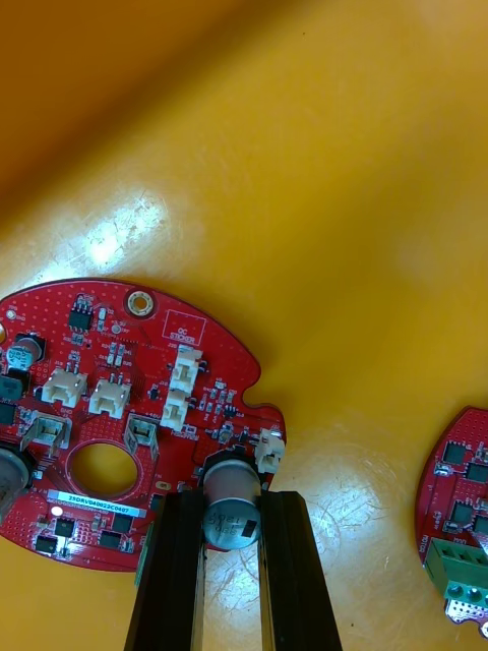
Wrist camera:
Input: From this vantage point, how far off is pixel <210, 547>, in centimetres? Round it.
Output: It's 12 centimetres away.
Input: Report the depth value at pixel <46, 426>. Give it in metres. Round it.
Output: That's 0.11 metres.
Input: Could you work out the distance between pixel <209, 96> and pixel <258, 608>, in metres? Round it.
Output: Approximately 0.15 metres.
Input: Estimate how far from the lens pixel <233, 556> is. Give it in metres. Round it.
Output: Depth: 0.12 metres.
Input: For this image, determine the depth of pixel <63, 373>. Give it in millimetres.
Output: Estimated at 99 millimetres.
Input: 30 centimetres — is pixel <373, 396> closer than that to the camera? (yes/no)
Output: Yes
